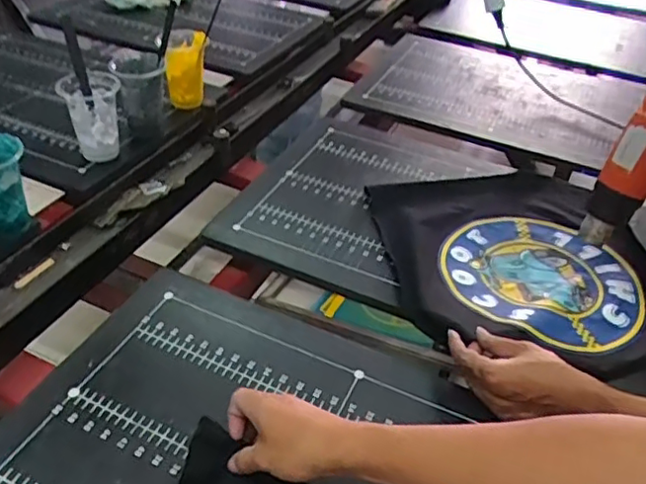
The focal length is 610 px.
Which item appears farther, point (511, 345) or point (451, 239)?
point (451, 239)

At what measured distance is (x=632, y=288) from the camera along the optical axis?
0.750 m

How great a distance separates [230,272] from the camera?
0.840 meters

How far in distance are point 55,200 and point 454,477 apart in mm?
715

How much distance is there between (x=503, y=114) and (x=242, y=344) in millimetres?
678

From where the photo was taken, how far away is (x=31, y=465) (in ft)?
1.805

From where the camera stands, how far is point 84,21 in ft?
4.468

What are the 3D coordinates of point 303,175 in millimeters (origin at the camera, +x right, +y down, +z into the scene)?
(-30, -105, 955)

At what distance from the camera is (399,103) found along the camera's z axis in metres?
1.153

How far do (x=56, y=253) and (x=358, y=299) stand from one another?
387 millimetres

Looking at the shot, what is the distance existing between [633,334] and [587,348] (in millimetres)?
55

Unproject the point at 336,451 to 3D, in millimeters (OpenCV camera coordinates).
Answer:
(10, 161, 464)

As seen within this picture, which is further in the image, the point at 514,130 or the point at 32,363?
the point at 514,130

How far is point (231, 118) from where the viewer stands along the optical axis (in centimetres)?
103.7

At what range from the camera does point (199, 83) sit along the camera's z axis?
1.055 metres

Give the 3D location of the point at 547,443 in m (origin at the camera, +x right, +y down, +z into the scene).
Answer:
(0.144, 0.129, 0.388)

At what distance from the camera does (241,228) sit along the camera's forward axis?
831 mm

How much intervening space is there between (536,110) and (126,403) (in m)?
0.849

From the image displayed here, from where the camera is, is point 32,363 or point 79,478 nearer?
point 79,478

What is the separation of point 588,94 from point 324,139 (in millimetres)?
494

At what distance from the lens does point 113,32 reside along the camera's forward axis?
4.430 feet

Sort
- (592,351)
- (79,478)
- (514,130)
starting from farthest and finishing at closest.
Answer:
(514,130)
(592,351)
(79,478)

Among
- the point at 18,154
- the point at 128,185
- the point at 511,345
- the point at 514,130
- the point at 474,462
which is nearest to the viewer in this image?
the point at 474,462
